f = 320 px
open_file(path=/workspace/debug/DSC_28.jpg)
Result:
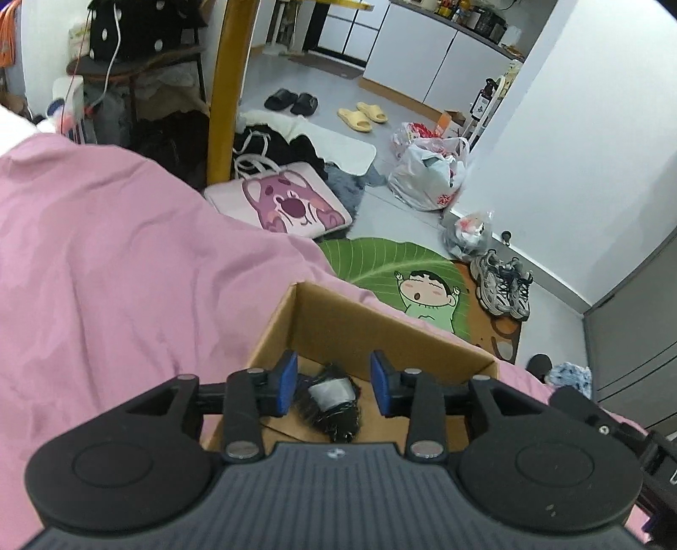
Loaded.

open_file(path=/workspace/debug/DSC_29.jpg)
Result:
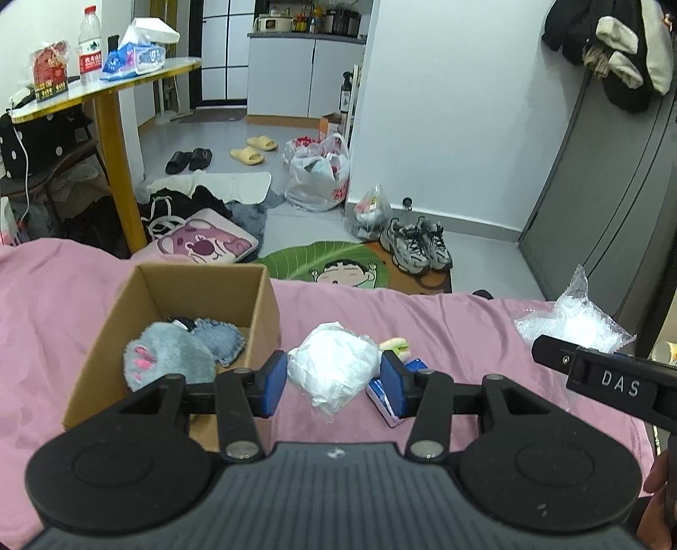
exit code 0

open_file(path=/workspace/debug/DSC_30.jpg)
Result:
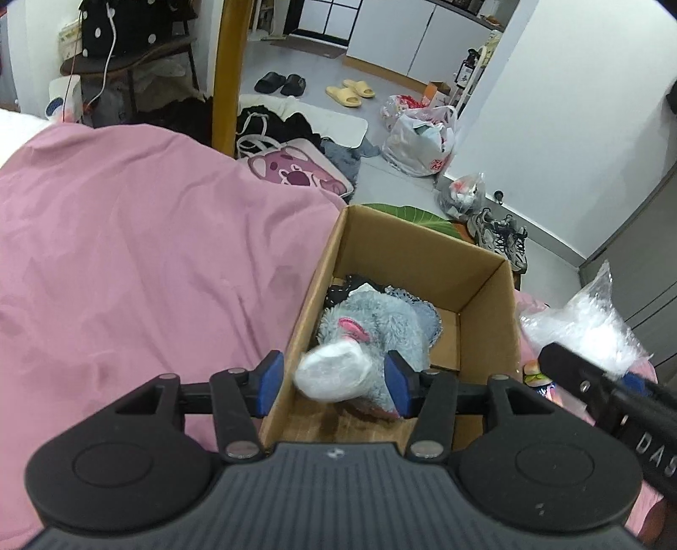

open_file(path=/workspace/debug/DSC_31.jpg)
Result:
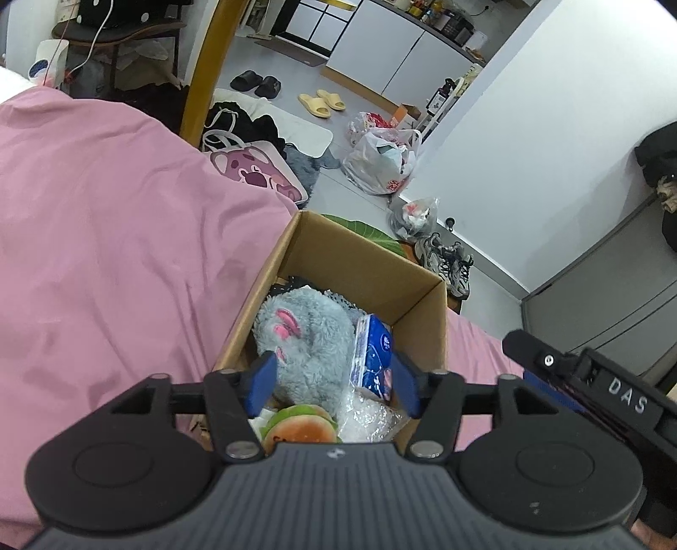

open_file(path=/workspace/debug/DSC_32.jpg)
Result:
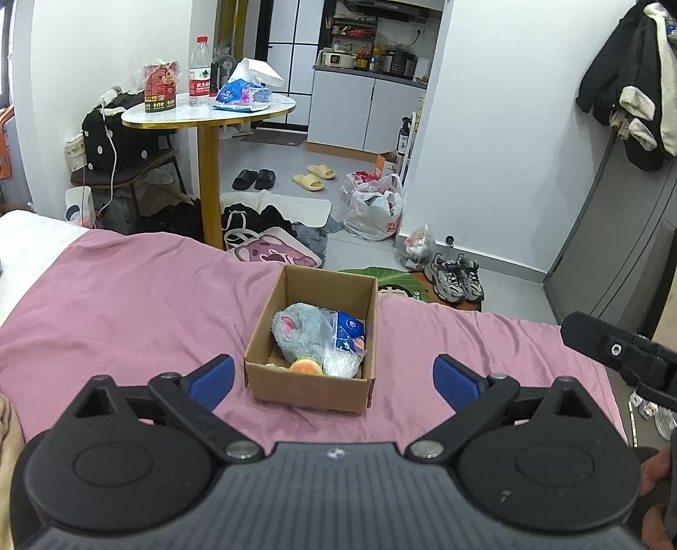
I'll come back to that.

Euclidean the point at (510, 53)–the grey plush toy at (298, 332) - 134.0 centimetres
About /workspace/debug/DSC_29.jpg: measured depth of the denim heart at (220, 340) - 31.5 centimetres
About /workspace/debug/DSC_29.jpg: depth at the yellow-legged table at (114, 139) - 66.5 centimetres
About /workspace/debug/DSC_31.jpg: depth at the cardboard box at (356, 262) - 30.0 centimetres
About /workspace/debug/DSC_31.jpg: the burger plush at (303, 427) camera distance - 19.7 centimetres
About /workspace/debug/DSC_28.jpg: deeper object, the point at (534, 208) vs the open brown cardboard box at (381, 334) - the point at (534, 208)
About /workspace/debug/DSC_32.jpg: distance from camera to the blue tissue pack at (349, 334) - 46.2 centimetres
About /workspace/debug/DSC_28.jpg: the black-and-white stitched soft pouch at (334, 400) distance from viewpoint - 22.0 centimetres
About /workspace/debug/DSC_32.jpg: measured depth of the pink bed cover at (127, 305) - 49.3 centimetres
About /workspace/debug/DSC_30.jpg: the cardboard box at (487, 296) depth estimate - 27.0 centimetres
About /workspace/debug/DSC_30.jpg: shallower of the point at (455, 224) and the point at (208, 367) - the point at (208, 367)
